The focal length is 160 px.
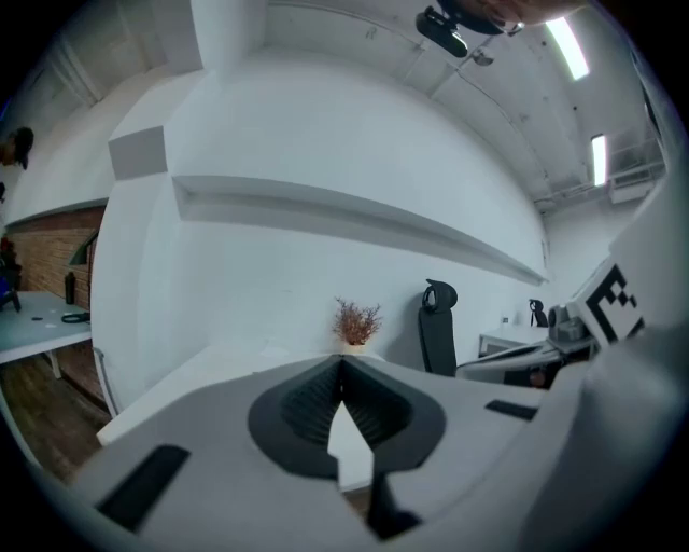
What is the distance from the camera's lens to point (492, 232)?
1.054m

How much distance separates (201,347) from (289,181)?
2.687 ft

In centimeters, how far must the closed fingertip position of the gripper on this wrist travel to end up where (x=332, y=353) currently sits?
70.4

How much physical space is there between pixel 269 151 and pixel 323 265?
568 millimetres

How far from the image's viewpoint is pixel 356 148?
0.687 metres

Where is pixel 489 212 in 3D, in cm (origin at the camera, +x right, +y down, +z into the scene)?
(124.5, -54.4, 107.0)

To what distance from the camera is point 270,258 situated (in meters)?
0.687

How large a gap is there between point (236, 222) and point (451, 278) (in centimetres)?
134.4

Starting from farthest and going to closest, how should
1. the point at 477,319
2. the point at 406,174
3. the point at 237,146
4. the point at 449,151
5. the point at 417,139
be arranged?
1. the point at 477,319
2. the point at 449,151
3. the point at 417,139
4. the point at 406,174
5. the point at 237,146

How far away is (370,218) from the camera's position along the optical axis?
858mm

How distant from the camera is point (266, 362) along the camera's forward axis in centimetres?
54.4

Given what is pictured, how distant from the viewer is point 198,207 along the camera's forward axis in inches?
23.18

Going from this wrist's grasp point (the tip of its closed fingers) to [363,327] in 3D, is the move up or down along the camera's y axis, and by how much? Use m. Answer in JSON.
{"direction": "down", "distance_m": 0.163}

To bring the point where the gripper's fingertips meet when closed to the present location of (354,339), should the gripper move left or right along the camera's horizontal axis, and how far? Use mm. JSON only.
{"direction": "right", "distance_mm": 36}

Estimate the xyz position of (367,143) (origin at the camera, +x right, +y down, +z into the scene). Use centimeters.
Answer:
(12.3, -69.4, 71.0)

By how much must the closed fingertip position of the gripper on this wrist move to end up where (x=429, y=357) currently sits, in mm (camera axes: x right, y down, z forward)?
(357, 297, 502)

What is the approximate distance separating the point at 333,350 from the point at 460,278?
40.88 inches

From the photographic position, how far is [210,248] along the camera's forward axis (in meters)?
0.605

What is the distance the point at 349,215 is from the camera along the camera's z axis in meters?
0.819

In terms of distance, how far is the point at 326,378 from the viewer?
0.086m

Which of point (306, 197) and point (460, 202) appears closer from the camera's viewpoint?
point (306, 197)

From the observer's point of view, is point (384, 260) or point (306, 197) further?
point (384, 260)

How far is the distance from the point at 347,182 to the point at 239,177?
45.0 centimetres

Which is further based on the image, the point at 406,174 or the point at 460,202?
the point at 460,202

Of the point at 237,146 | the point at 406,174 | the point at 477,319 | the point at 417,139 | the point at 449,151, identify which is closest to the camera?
the point at 237,146

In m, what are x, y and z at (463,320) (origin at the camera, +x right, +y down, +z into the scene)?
(0.915, 0.343, 1.063)

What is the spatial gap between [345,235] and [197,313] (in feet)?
2.586
